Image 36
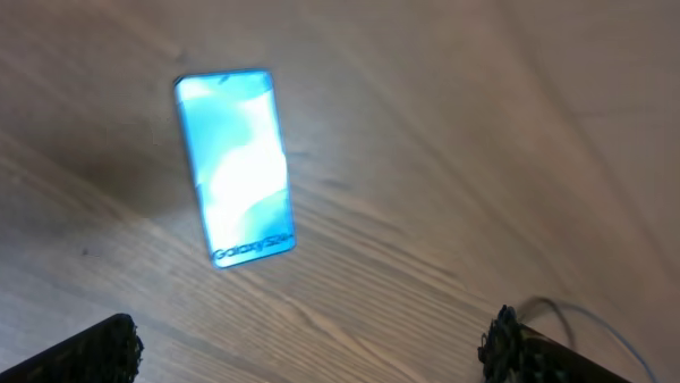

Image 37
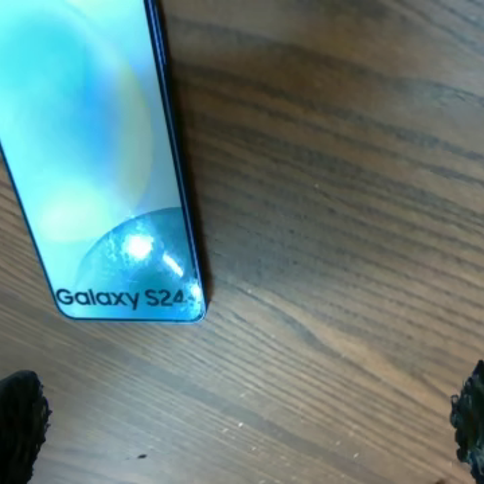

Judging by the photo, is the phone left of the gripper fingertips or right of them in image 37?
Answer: Left.
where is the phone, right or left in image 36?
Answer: Left.
